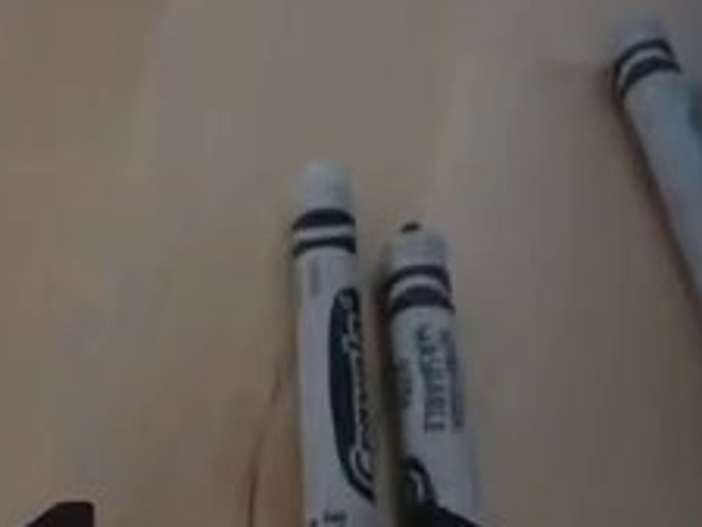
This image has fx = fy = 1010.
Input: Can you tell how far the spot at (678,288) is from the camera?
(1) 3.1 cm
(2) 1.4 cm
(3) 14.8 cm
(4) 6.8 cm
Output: 3
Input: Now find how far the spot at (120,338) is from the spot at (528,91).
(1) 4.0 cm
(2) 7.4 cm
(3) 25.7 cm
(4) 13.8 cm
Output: 2
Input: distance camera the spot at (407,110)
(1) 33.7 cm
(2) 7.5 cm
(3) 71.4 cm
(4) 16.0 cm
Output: 4
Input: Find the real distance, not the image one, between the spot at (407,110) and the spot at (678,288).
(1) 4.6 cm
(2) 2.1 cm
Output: 1
